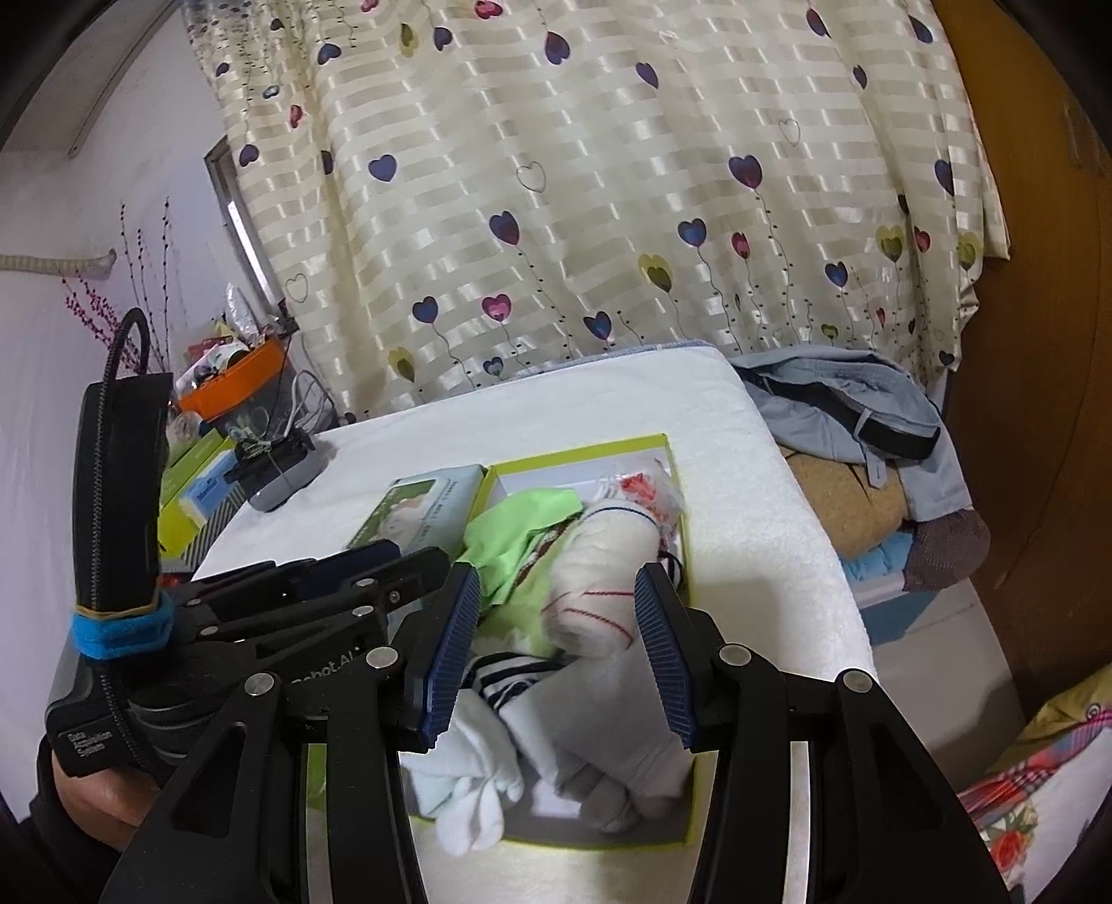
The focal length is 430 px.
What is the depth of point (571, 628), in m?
0.176
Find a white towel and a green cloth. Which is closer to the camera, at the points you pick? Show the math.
White towel: pixel (589, 616), depth: about 17.3 cm
Green cloth: pixel (500, 538), depth: about 25.2 cm
Comparison: 17.3 < 25.2
Closer to the camera: white towel
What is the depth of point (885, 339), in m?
0.625
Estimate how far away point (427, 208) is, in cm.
59.7
